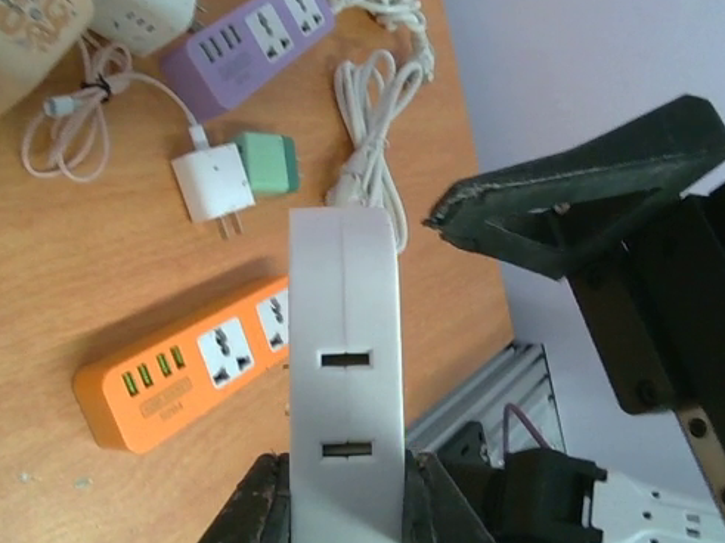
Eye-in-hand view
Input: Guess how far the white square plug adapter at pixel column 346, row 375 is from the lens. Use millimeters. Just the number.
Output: 83
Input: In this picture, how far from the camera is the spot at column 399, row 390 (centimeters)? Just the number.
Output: 8.3
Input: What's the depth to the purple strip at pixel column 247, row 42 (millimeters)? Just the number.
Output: 387
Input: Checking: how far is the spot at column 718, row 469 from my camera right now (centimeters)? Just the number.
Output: 16.4
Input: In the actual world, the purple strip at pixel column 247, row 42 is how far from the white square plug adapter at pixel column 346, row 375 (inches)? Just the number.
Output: 14.0
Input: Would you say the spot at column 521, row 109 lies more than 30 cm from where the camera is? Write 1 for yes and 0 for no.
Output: 1
